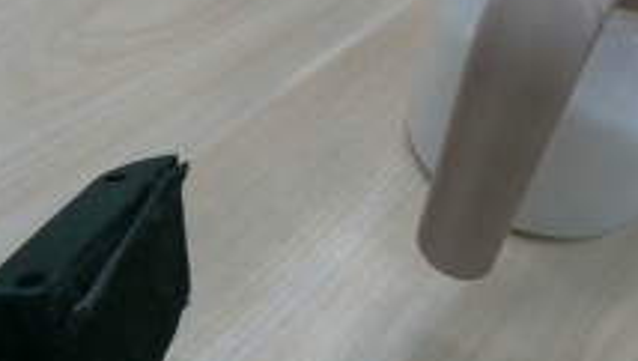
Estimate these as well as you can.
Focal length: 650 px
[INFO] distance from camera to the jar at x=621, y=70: 124mm.
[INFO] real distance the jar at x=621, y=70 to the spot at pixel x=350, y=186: 82mm.
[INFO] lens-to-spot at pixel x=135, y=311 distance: 84mm.
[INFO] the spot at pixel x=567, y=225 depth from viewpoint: 165mm.
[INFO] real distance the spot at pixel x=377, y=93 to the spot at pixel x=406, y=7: 50mm.
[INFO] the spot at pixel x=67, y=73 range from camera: 206mm.
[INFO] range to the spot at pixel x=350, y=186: 183mm.
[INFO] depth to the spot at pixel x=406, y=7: 236mm.
